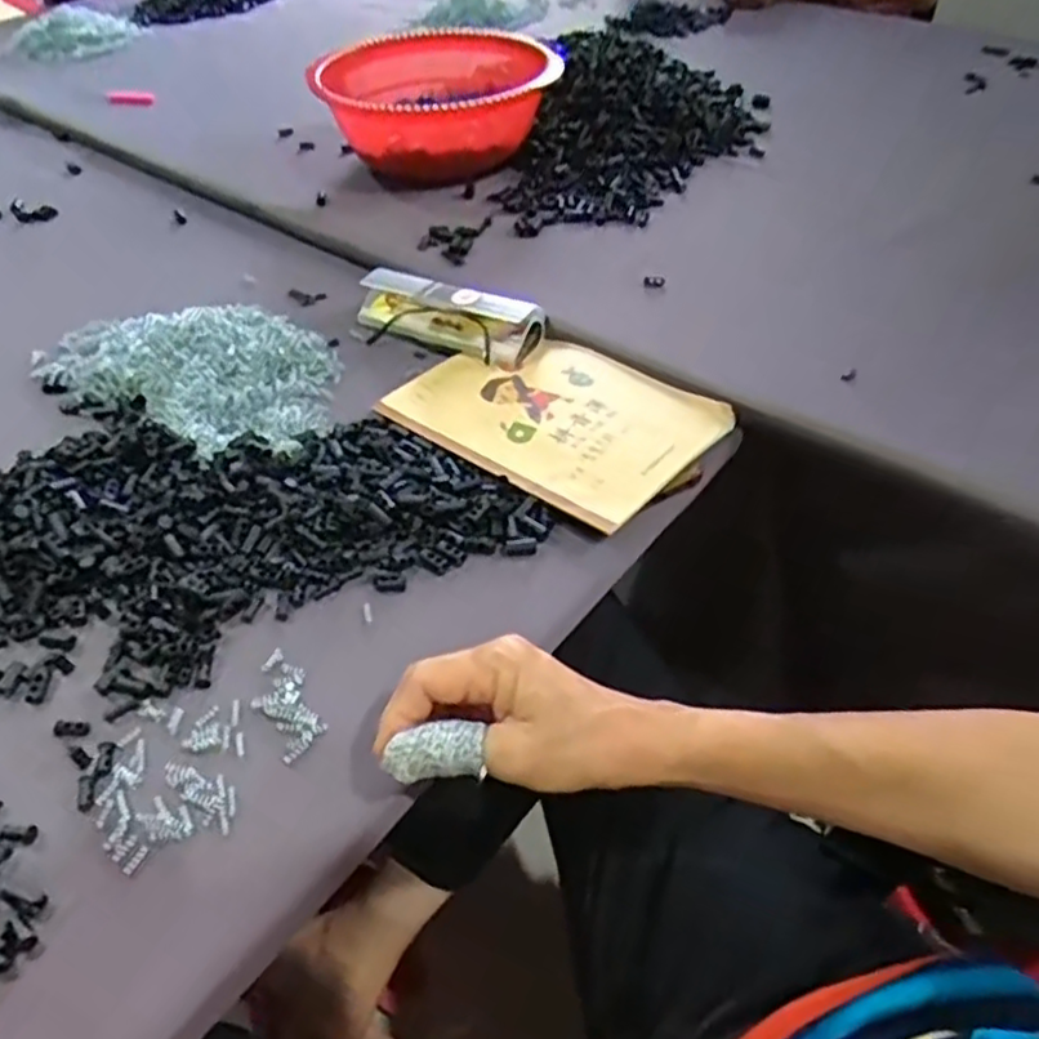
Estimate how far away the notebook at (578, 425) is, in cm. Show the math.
Edges: (376, 407), (734, 425)
True size ≈ 24.6 cm
Apparent size = sqrt((734 - 376)^2 + (425 - 407)^2) = 358 px
Focal length ≈ 830 px
Distance from the camera = focal length * true size / apparent size = 830 * 24.6 / 358 = 57.0 cm
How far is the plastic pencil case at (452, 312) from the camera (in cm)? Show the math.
Edges: (364, 297), (543, 339)
True size ≈ 14.0 cm
Apparent size = sqrt((543 - 364)^2 + (339 - 297)^2) = 184 px
Distance from the camera = focal length * true size / apparent size = 830 * 14.0 / 184 = 63.2 cm
